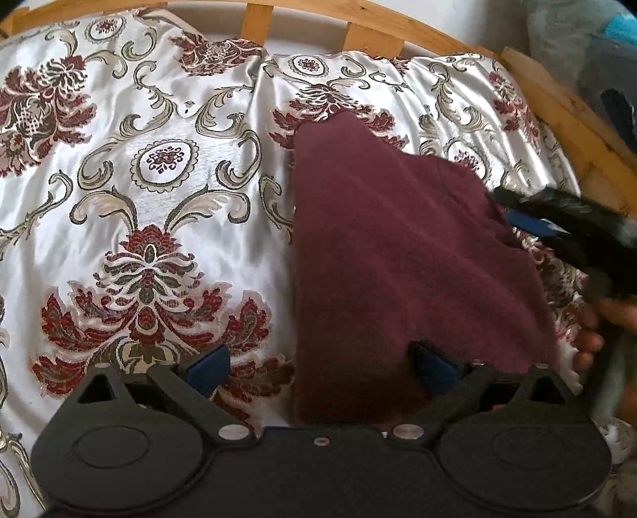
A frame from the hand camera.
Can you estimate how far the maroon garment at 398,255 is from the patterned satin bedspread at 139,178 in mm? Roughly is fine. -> That's roughly 220 mm.
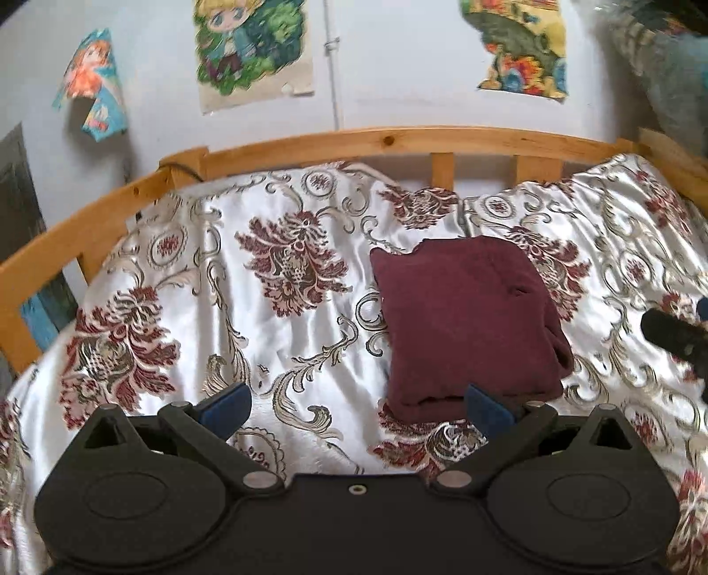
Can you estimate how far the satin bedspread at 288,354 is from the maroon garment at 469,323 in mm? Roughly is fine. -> That's roughly 194 mm.
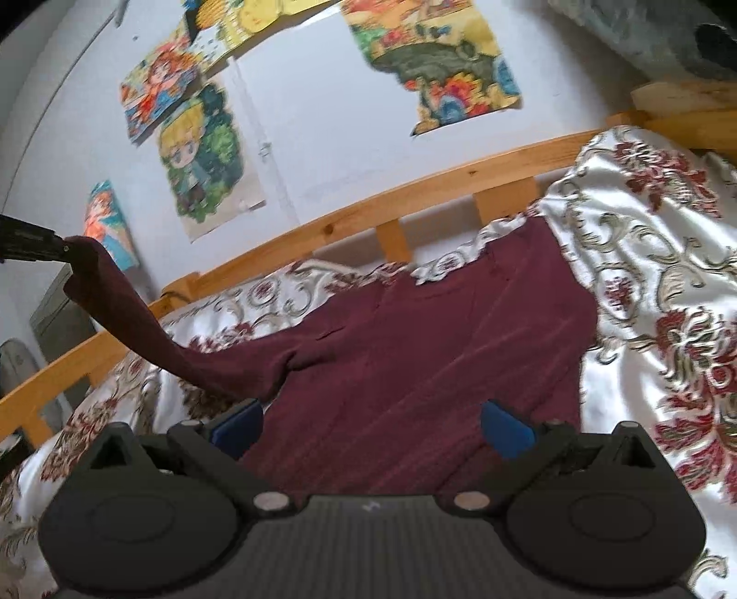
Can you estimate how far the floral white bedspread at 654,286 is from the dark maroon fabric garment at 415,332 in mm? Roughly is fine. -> That's roughly 269 mm.
